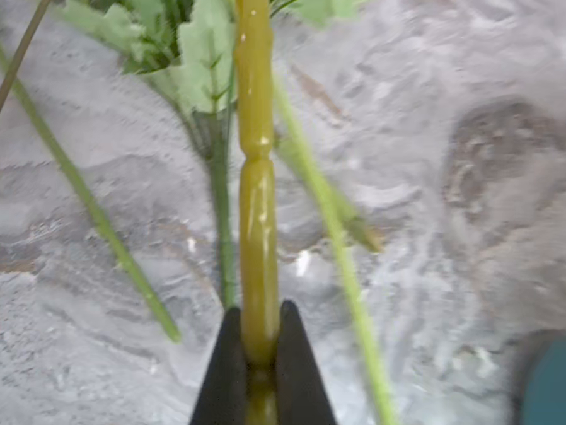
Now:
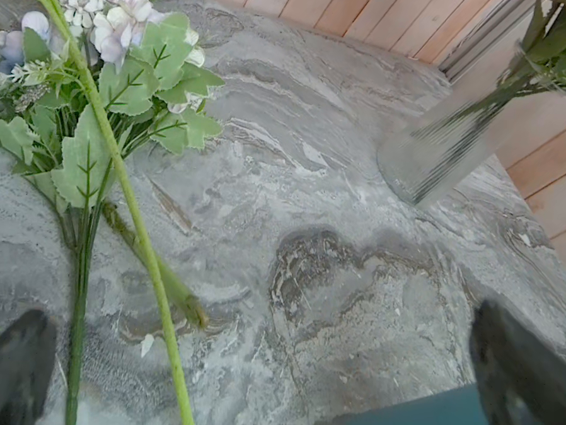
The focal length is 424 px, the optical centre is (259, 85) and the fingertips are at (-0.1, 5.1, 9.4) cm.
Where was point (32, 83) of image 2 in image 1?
out of view
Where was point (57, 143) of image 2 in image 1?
[169, 31]
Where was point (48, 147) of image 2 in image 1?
[158, 40]
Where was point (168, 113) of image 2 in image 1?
out of view
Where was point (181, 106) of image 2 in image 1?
out of view
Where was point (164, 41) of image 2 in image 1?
out of view
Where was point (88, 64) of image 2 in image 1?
out of view
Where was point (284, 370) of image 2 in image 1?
[467, 283]
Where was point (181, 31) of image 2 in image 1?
out of view
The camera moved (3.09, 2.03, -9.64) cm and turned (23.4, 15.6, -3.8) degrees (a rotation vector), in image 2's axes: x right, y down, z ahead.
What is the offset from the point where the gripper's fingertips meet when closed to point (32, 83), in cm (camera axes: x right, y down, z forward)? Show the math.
In image 1: out of view, so can't triangulate
Estimated depth ≈ 29.2 cm
Right of the camera = (x − centre x) × depth / focal length = (32 − 259) × 29.2 / 424 = -15.6 cm
Down from the camera = (y − centre y) × depth / focal length = (83 − 85) × 29.2 / 424 = -0.1 cm
Offset = (right, down, depth) − fingertips = (-15.6, -0.1, 29.2) − (-0.1, 5.1, 9.4) = (-15.5, -5.2, 19.8) cm
Between the fingers? no
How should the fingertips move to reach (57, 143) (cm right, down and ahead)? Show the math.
In image 1: (169, 31)
Lens distortion: small, but non-square pixels can throw off triangulation
Estimated depth ≈ 29.9 cm
Right of the camera ≈ -14.2 cm
Down from the camera ≈ 3.8 cm
Offset = (right, down, depth) − fingertips = (-14.2, 3.8, 29.9) − (-0.1, 5.1, 9.4) = (-14.1, -1.3, 20.5) cm
Between the fingers? no
